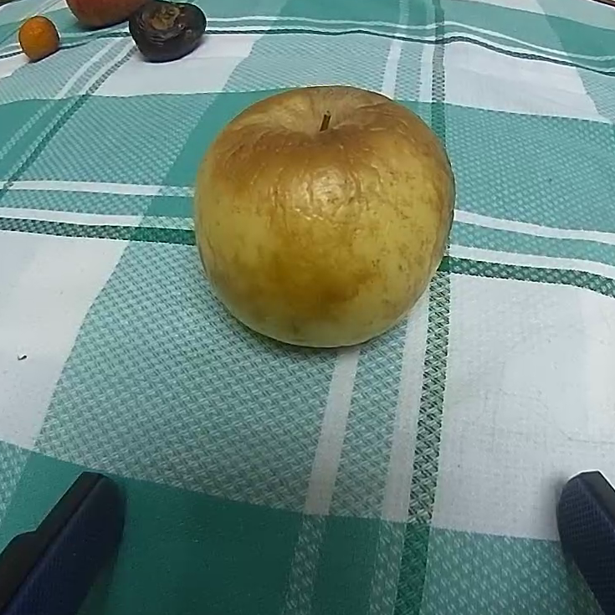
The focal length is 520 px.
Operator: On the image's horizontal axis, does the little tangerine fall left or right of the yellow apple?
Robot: Left.
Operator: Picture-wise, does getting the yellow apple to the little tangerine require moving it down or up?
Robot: Up.
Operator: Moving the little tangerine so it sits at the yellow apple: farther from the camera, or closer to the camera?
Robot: Closer.
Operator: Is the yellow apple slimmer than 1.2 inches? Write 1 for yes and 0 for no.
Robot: 0
